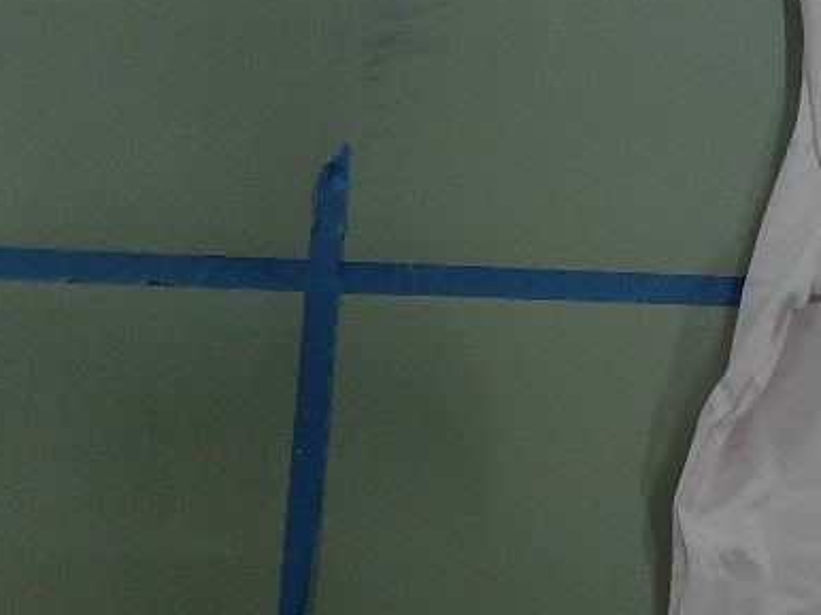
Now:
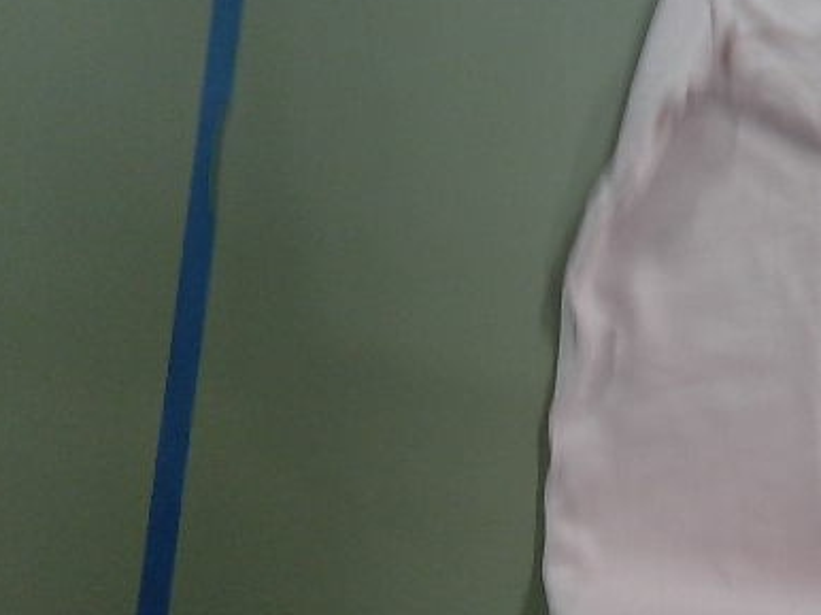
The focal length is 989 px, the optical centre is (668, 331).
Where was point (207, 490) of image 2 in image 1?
out of view
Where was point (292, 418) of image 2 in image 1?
out of view
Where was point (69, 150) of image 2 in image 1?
out of view
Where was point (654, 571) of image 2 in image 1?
out of view
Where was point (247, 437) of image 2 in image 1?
out of view
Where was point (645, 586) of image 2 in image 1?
out of view
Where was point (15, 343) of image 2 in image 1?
out of view
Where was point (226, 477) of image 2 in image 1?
out of view
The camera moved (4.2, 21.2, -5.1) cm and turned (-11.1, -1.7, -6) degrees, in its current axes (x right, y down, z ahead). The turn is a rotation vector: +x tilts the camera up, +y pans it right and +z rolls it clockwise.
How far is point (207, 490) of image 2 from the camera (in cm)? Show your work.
In image 1: out of view, so can't triangulate
Depth by eye ≈ 33.3 cm
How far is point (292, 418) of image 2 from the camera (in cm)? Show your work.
In image 1: out of view, so can't triangulate
Depth by eye ≈ 33.7 cm
